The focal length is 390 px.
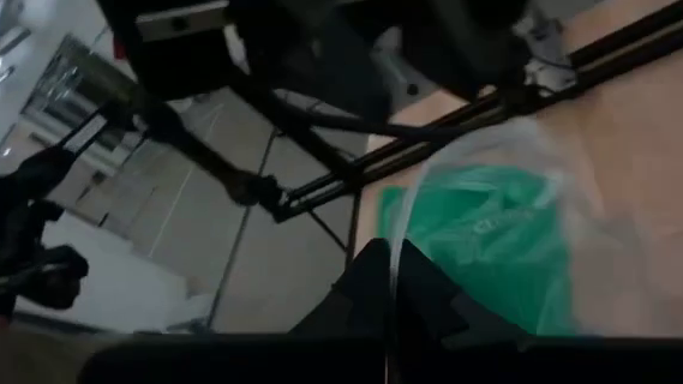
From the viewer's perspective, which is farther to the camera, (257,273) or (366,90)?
(257,273)

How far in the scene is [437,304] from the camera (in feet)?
0.219

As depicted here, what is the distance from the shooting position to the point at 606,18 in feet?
2.054

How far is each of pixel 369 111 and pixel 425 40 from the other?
0.048 meters

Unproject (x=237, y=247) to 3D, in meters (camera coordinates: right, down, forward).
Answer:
(-0.754, 0.402, 2.826)

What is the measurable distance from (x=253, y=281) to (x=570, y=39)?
216.2 centimetres

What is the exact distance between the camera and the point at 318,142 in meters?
0.770

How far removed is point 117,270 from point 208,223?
31.63 inches

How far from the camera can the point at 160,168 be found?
5.115m

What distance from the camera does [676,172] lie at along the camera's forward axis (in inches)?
17.36

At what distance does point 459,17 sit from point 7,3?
18.284ft

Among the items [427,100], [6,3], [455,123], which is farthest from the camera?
[6,3]

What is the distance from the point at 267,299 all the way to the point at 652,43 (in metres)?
2.071

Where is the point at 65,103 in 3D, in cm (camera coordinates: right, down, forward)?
(-315.1, -100.7, 442.7)

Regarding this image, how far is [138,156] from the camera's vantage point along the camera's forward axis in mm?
4938

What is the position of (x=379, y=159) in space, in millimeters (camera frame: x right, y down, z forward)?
(83, -71, 839)

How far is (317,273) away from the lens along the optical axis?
205.0cm

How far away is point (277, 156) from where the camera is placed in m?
3.185

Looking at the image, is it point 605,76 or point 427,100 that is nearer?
point 605,76

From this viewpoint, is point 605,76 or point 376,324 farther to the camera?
point 605,76

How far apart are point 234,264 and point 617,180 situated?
2.543 metres

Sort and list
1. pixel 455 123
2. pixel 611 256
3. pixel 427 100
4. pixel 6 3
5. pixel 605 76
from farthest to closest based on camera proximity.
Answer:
1. pixel 6 3
2. pixel 427 100
3. pixel 455 123
4. pixel 605 76
5. pixel 611 256

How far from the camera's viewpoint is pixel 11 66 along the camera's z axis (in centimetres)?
418.4
